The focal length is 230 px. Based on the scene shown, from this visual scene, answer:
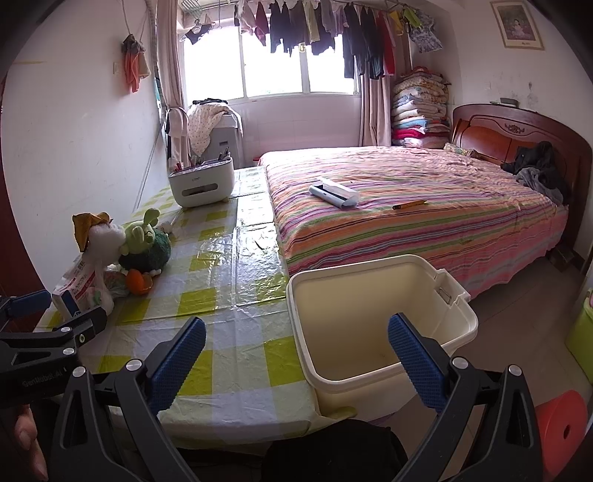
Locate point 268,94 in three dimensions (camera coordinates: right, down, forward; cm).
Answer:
(-35.5, -195.9, 233.2)

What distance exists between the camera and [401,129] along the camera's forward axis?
2300mm

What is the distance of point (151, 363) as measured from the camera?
0.067 m

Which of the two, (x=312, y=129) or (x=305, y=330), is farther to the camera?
(x=312, y=129)

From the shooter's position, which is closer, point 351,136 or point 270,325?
point 270,325

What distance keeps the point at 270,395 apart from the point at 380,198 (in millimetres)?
514

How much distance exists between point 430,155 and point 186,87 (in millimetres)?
2768

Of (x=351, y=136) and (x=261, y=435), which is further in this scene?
(x=351, y=136)

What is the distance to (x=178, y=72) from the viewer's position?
1.238 metres

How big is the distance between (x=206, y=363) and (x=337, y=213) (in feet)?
1.284

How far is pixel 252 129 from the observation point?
8.162 ft

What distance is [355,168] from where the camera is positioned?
2.810ft

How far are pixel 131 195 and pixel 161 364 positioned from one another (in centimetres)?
135.4

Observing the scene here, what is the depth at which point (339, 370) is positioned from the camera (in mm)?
354

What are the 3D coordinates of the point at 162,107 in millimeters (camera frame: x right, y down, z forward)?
(-1082, -1165, 1331)

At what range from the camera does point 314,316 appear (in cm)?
32.4

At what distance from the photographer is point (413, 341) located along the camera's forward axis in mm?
82

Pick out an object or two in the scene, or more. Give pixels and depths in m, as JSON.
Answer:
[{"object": "bin", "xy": [374, 314], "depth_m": 0.348}, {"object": "peel", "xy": [138, 281], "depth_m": 0.292}]
